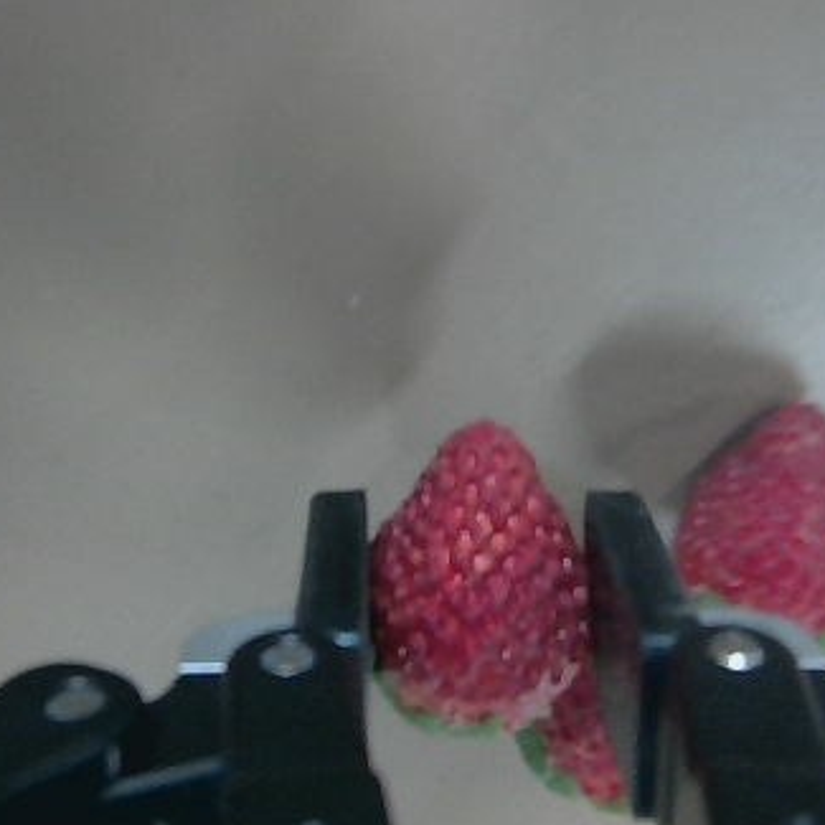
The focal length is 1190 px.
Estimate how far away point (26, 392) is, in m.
0.17
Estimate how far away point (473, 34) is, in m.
0.15
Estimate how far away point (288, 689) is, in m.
0.11
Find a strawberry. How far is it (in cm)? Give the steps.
Pixel: (478, 597)
Edge pixels: (479, 422), (479, 722)
Span in pixels = 722 - 422 = 300 px
Physical span ≈ 3.8 cm
Depth = focal length · physical span / span in pixels = 1190 · 3.8 / 300 = 15.1 cm
